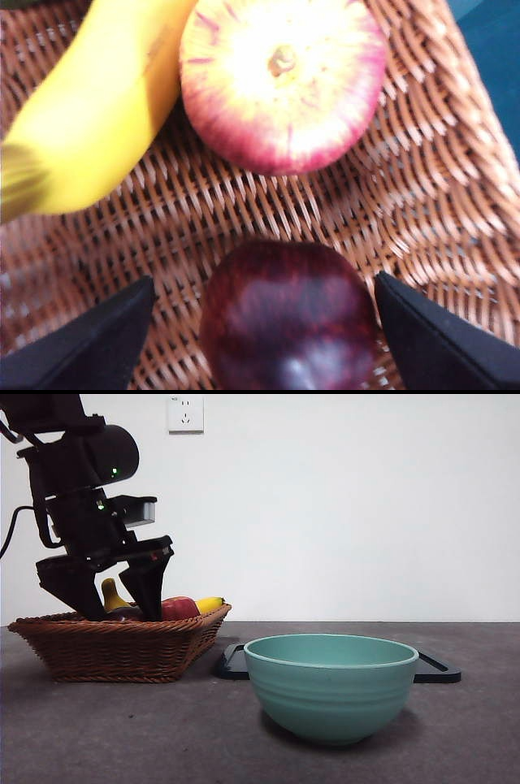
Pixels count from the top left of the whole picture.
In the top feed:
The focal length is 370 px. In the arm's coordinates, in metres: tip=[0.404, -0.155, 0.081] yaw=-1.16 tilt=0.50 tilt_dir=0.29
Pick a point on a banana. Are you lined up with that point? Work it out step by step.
Banana: at (88, 115)
Where the gripper would land: (268, 284)
Offset right in the picture ≈ -0.054 m
Offset up in the picture ≈ 0.051 m
Picture right, in the arm's axes = (cos(yaw), sin(yaw)) = (cos(-1.16), sin(-1.16)) = (0.399, -0.917)
Picture up, in the arm's axes = (-sin(yaw), cos(yaw)) = (0.917, 0.399)
Move = offset right · picture right + offset up · picture up = -0.054 · (0.399, -0.917) + 0.051 · (0.917, 0.399) = (0.025, 0.070) m
Target = tip + move = (0.404, -0.155) + (0.025, 0.070) = (0.429, -0.085) m
Distance to move = √(0.025² + 0.070²) = 0.074 m
Lined up (within 0.02 m)? 0.074 ≥ 0.02, so no
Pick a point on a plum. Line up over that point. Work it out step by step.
Plum: at (285, 316)
Where the gripper would land: (268, 284)
Offset right in the picture ≈ 0.003 m
Offset up in the picture ≈ -0.008 m
Picture right, in the arm's axes = (cos(yaw), sin(yaw)) = (cos(-1.16), sin(-1.16)) = (0.399, -0.917)
Picture up, in the arm's axes = (-sin(yaw), cos(yaw)) = (0.917, 0.399)
Move = offset right · picture right + offset up · picture up = 0.003 · (0.399, -0.917) + (-0.008) · (0.917, 0.399) = (-0.006, -0.006) m
Target = tip + move = (0.404, -0.155) + (-0.006, -0.006) = (0.398, -0.161) m
Distance to move = √((-0.006)² + (-0.006)²) = 0.008 m
Lined up before the move (within 0.02 m)? 0.008 < 0.02, so yes
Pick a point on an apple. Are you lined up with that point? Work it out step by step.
Apple: at (280, 81)
Where the gripper would land: (268, 284)
Offset right in the picture ≈ 0.002 m
Offset up in the picture ≈ 0.062 m
Picture right, in the arm's axes = (cos(yaw), sin(yaw)) = (cos(-1.16), sin(-1.16)) = (0.399, -0.917)
Picture up, in the arm's axes = (-sin(yaw), cos(yaw)) = (0.917, 0.399)
Move = offset right · picture right + offset up · picture up = 0.002 · (0.399, -0.917) + 0.062 · (0.917, 0.399) = (0.058, 0.023) m
Target = tip + move = (0.404, -0.155) + (0.058, 0.023) = (0.462, -0.132) m
Distance to move = √(0.058² + 0.023²) = 0.062 m
Lined up (within 0.02 m)? 0.062 ≥ 0.02, so no
